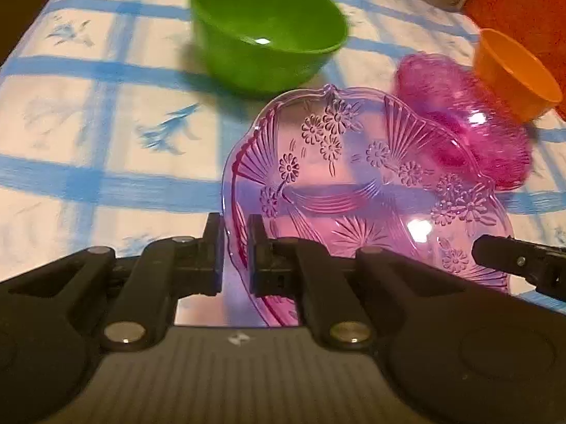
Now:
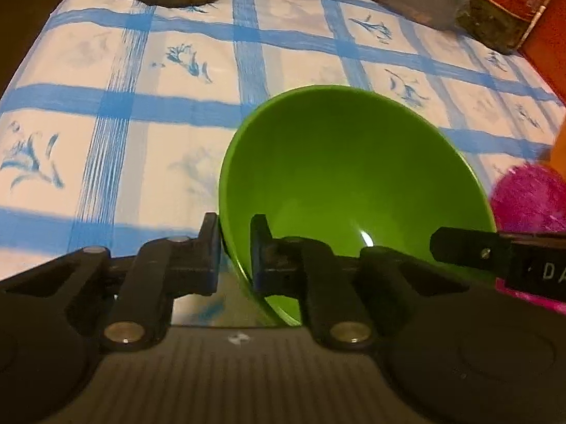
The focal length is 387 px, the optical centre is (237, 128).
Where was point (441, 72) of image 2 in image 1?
[377, 10]
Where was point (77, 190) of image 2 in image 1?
[102, 47]
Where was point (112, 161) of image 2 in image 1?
[126, 34]
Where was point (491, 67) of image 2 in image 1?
[426, 14]
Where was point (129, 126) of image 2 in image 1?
[137, 18]
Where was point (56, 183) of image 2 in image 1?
[86, 44]
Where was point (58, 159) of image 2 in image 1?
[88, 33]
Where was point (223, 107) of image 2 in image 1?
hidden
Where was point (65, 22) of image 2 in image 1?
out of view
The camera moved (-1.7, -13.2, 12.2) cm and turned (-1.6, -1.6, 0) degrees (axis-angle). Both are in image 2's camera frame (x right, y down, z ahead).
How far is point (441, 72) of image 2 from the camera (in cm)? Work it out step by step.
In image 1: (377, 10)
Lens distortion: too large to triangulate
Estimated depth ~ 43.2 cm
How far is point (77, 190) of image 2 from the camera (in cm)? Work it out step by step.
In image 1: (102, 47)
Lens distortion: too large to triangulate
Estimated depth ~ 24.2 cm
